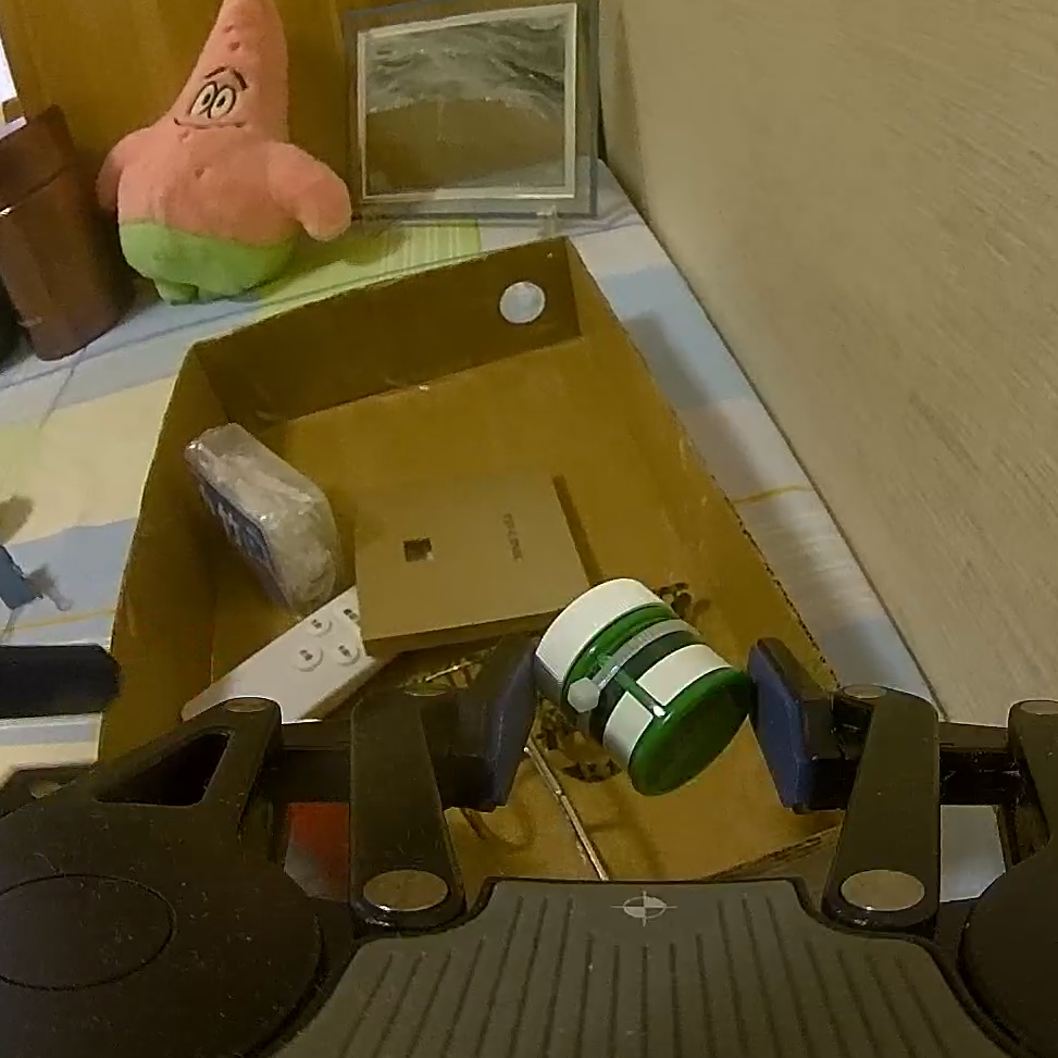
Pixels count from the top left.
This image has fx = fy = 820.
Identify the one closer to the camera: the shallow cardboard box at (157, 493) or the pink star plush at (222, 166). the shallow cardboard box
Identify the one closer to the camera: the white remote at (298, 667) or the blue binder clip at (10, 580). the white remote
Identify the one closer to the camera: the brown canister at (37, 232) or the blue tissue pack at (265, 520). the blue tissue pack
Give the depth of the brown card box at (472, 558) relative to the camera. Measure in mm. approx. 311mm
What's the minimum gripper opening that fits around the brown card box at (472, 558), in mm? approx. 91mm
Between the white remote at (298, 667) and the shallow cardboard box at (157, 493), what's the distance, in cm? approx. 10.0cm
